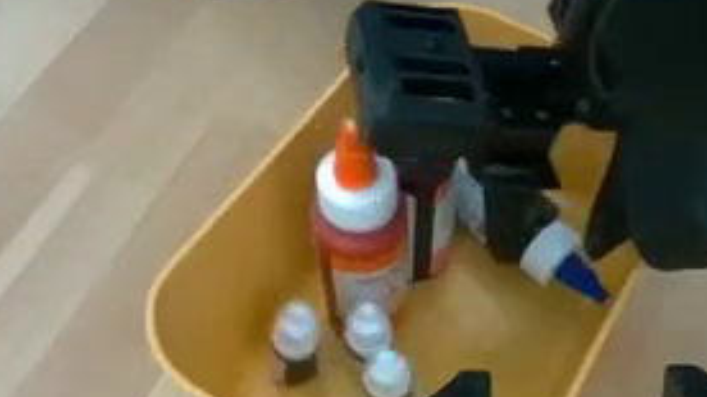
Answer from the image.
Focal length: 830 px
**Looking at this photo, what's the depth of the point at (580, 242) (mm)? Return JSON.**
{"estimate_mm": 313}

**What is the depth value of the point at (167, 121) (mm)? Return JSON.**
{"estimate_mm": 439}

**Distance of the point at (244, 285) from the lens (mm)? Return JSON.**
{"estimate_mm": 322}

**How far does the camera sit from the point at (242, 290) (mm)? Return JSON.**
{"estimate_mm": 324}

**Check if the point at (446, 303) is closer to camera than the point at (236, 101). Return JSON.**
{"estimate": true}

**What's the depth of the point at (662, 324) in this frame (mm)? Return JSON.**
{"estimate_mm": 355}

